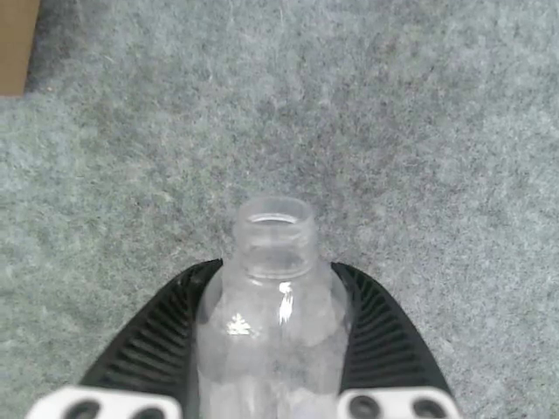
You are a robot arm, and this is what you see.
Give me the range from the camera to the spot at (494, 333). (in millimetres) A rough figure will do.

218 mm.

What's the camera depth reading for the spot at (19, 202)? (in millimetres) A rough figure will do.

161 mm.

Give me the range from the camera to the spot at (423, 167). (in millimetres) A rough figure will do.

192 mm.

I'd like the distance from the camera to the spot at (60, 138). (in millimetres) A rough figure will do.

159 mm.

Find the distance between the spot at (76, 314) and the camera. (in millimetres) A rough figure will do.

172 mm.

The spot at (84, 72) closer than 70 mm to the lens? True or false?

False.

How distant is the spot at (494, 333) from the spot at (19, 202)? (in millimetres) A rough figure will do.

241 mm.

